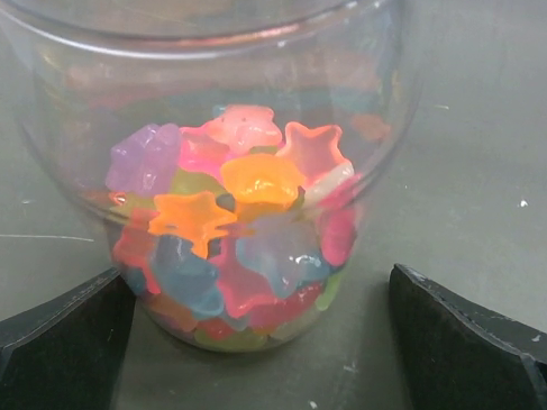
What is the depth gap between the gripper fingertips and the jar near 262,49, along the approach direction only?

About 13.2 cm.

With a tolerance of 2.4 cm, is the gripper pointed at the jar near 262,49? Write 1 for yes and 0 for no.

1

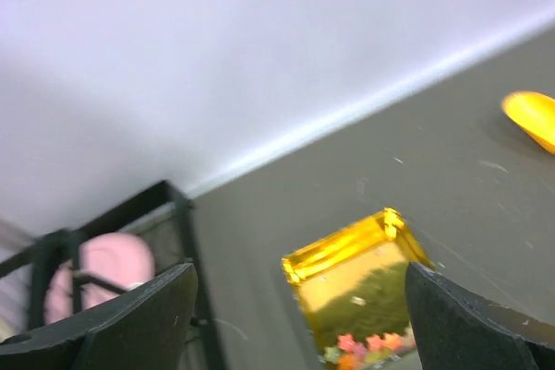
What is the depth gap between the gripper fingertips and the gold tin near 347,277, along the approach direction only?

About 18.3 cm.

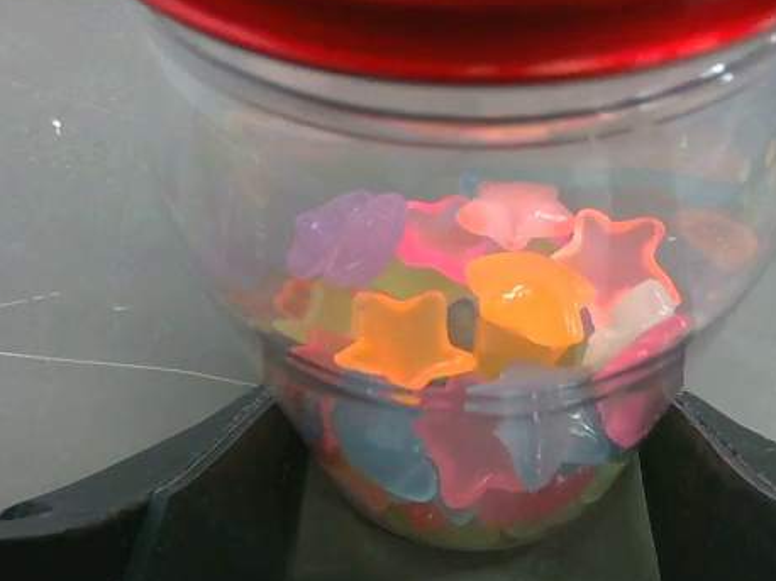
What is the depth gap between the gripper fingertips and the jar near 388,134, along the approach direction only?

About 8.2 cm.

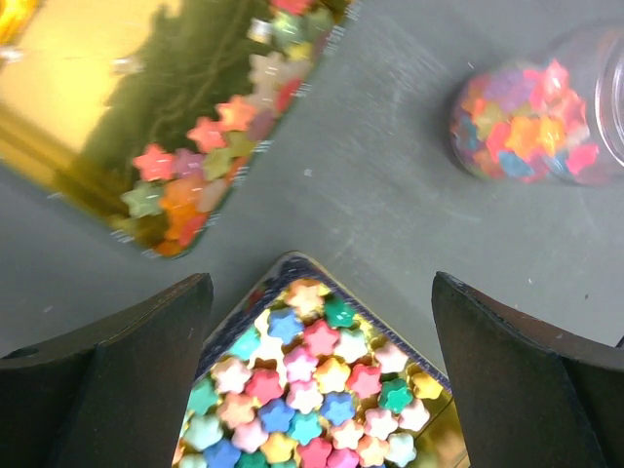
What is the depth gap between the gripper fingertips and the jar near 540,117, along the approach direction only?

About 8.0 cm.

